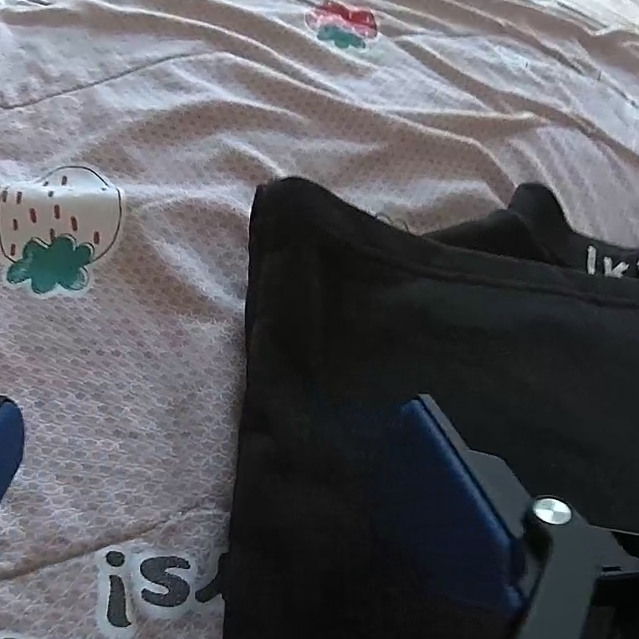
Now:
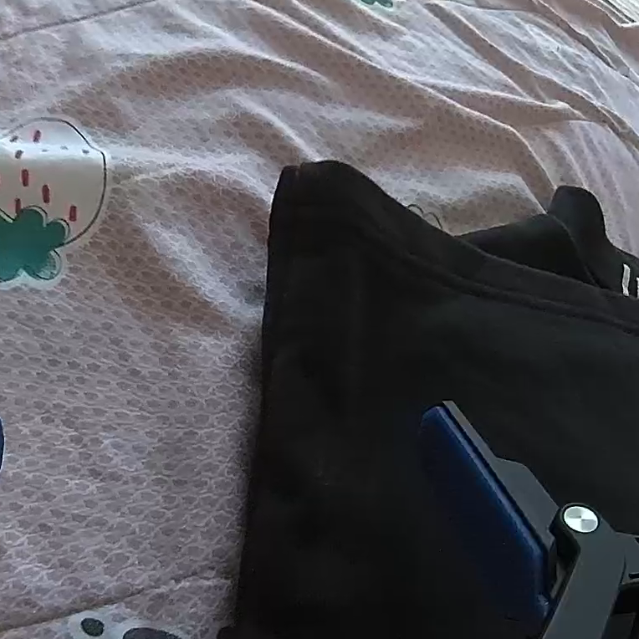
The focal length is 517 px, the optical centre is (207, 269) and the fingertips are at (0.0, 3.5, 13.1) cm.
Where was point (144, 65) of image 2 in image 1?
[148, 119]
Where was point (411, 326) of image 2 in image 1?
[370, 304]
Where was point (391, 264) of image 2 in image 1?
[349, 256]
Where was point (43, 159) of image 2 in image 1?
[70, 197]
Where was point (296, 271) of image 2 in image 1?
[266, 265]
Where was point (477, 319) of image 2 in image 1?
[436, 298]
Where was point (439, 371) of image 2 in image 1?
[396, 338]
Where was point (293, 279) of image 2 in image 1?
[264, 272]
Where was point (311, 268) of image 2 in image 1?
[277, 261]
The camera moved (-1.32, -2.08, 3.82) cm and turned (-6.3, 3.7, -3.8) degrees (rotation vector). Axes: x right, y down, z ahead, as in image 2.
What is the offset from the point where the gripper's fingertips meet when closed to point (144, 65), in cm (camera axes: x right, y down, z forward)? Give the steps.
Match in image 1: (148, 119)
Lens distortion: too large to triangulate
Depth by eye ~ 19.7 cm
Right of the camera ~ -2.6 cm
Down from the camera ~ -8.3 cm
From the fingertips = (right, down, depth) - fingertips = (-2.6, -8.3, 19.7) - (0.0, 3.5, 13.1) = (-2.6, -11.8, 6.6) cm
Between the fingers? no
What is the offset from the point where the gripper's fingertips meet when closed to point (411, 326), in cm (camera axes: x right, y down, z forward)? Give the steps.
Match in image 1: (370, 304)
Lens distortion: small
Without the rotation = (370, 304) rotated by (6.3, -3.7, 3.8) degrees = (333, 256)
Disparity in x = 333 - 411 = -78 px
Pixels from centre = 333 - 207 = 126 px
Depth = (focal length * move right - pixels from centre * move ahead) / disparity = (517 * (-1.32) - 126 * 3.82) / (-78) = (-682.44 - 481.32) / (-78) = -1163.76 / (-78) = 14.9 cm
Right of the camera ~ 6.2 cm
Down from the camera ~ 1.8 cm
From the fingertips = (right, down, depth) - fingertips = (6.2, 1.8, 14.9) - (0.0, 3.5, 13.1) = (6.2, -1.7, 1.8) cm
Between the fingers? no
